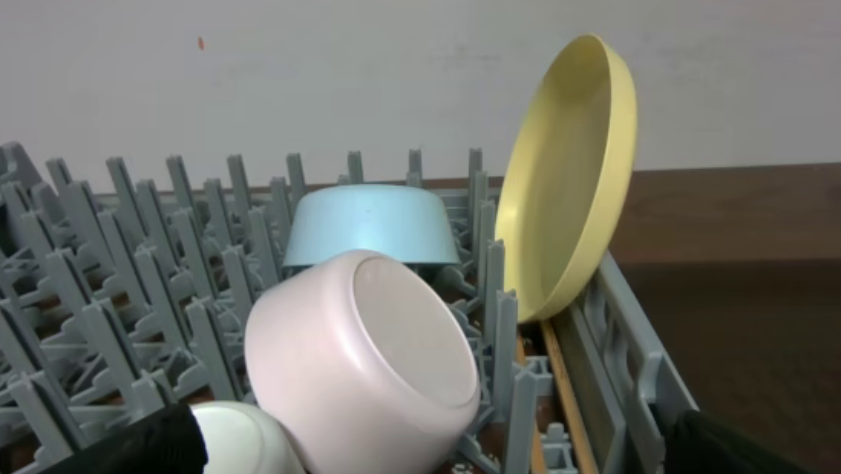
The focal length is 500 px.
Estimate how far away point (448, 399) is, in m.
0.21
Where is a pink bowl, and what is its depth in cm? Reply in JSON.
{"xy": [362, 370], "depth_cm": 18.7}
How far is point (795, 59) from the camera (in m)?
0.57
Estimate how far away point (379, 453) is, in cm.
19.3
